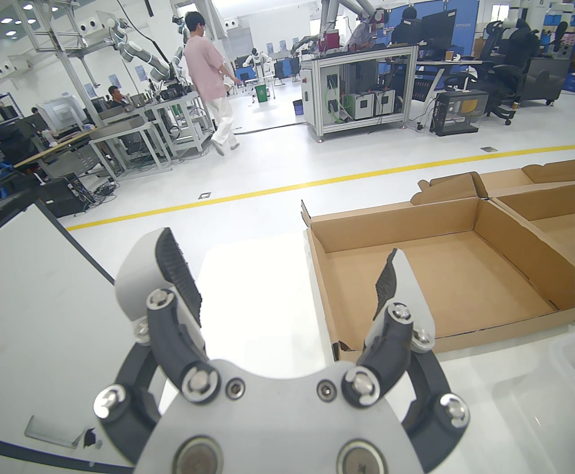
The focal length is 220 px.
The point at (269, 80) lies at roughly 6.34 meters from the camera.
The point at (382, 147) lies at roughly 2.41 meters from the camera.
The point at (368, 160) lies at roughly 2.24 meters from the camera.
